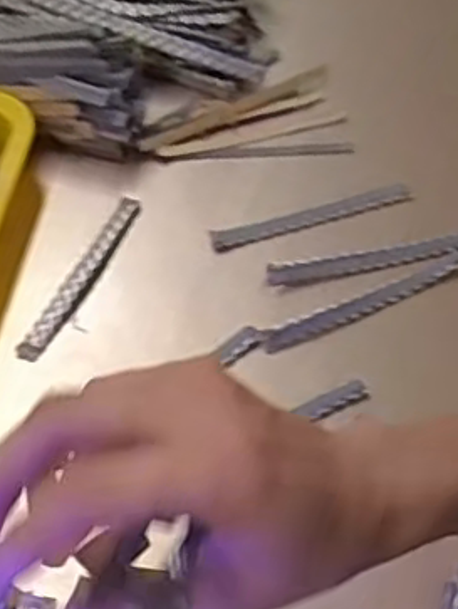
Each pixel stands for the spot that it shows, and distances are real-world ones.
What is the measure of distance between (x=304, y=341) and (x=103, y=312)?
122 mm

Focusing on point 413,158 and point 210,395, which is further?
point 413,158

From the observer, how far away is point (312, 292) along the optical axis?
1.917 feet

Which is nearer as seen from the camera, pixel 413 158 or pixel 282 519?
pixel 282 519

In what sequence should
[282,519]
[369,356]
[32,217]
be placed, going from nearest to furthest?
[282,519] < [369,356] < [32,217]

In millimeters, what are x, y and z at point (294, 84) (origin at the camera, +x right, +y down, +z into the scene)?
(45, -151, 693)

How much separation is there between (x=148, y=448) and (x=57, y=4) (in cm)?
48.9

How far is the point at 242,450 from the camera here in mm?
249

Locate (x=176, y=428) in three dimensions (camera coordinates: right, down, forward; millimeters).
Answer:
(-14, 34, 257)

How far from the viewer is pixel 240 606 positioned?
10.50 inches

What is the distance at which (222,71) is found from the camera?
68.8 cm

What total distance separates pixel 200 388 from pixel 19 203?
39.6 centimetres

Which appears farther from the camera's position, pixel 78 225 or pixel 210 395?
pixel 78 225

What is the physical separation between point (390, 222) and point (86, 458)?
41.4 cm

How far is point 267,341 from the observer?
0.56m

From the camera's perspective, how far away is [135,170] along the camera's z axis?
648 mm

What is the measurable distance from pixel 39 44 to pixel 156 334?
20.5 centimetres

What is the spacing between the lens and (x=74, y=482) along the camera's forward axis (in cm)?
24.3

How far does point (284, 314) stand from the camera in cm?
57.3

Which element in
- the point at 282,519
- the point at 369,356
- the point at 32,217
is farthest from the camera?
the point at 32,217

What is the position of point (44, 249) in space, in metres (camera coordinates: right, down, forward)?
(-0.118, -0.035, 0.611)

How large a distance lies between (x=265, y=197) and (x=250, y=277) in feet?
0.22

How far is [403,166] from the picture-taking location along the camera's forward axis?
658mm
